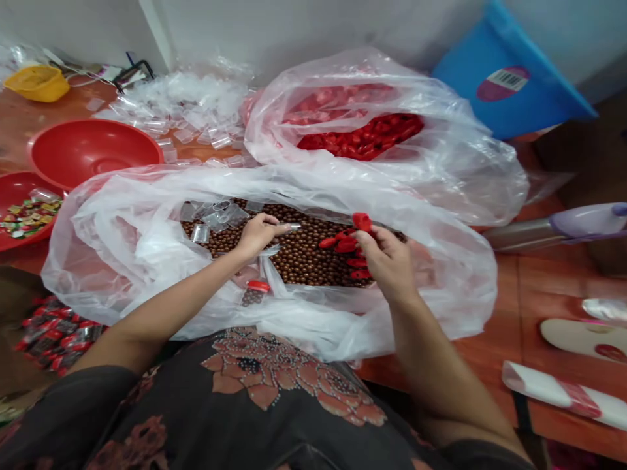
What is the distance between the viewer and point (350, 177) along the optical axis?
1.265ft

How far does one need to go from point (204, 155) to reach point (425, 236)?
0.557 metres

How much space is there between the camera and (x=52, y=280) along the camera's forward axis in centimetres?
22.5

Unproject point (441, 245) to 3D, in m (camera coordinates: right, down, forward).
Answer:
(0.179, 0.021, 0.371)

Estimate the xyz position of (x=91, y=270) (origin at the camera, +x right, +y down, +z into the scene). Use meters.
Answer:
(-0.386, 0.086, 0.269)

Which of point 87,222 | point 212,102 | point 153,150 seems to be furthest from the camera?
point 212,102

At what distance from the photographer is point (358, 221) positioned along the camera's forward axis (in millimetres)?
325

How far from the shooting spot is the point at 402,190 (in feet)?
1.439

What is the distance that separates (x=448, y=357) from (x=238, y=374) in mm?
261

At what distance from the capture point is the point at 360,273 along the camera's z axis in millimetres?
404

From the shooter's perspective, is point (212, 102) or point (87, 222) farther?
point (212, 102)

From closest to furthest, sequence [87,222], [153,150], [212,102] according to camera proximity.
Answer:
[87,222]
[153,150]
[212,102]

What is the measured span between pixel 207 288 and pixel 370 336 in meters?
0.273

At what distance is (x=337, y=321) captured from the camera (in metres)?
0.350

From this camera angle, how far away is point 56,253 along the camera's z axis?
235 mm

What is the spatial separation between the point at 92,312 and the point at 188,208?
0.990ft

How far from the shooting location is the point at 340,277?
0.413 meters

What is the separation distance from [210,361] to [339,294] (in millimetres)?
242

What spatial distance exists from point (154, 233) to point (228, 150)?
1.261 feet

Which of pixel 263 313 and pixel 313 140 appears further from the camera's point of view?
pixel 313 140

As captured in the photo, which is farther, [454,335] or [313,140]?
[313,140]

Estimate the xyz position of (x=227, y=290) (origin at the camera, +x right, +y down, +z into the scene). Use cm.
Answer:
(-15.3, 13.3, 34.1)

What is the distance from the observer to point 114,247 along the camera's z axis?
0.287 metres
